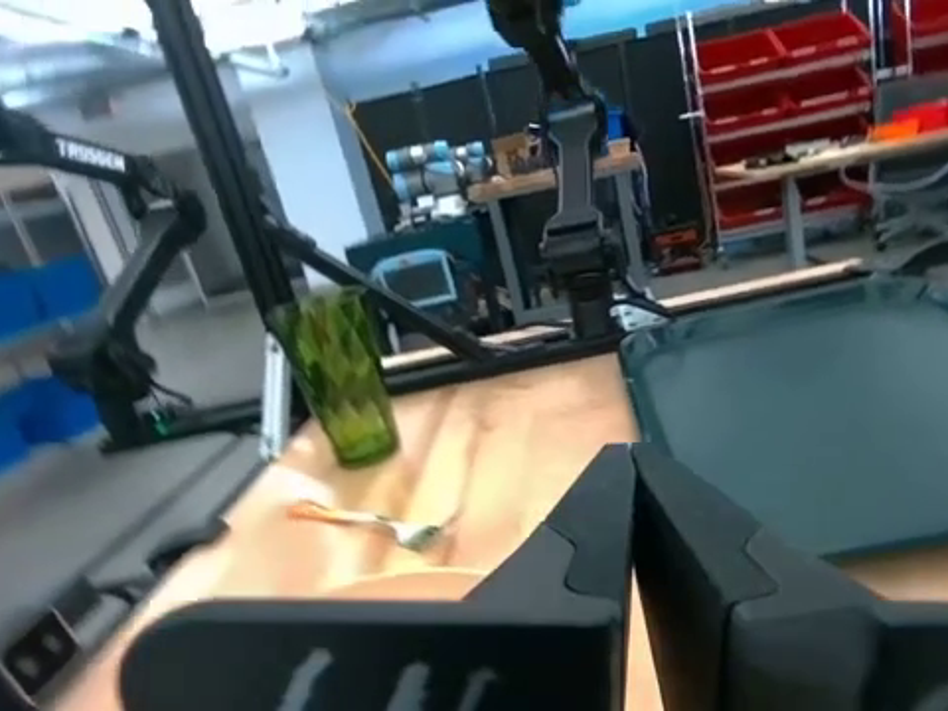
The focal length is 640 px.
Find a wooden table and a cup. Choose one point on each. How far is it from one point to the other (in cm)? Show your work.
Wooden table: pixel (463, 465), depth ~ 53.4 cm
Cup: pixel (342, 372), depth ~ 54.2 cm
Offset in the image plane ~ 12.9 cm
Depth offset = 54.2 - 53.4 = 0.8 cm
Distance = sqrt(offset in the image plane**2 + depth offset**2) = sqrt(12.9**2 + 0.8**2) = 12.9 cm
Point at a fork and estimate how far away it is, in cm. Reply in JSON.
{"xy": [368, 522], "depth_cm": 47.7}
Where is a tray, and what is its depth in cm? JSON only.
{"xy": [917, 403], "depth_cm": 46.4}
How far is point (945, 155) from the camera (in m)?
3.396
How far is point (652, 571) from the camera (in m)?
0.086
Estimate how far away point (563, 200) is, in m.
0.720
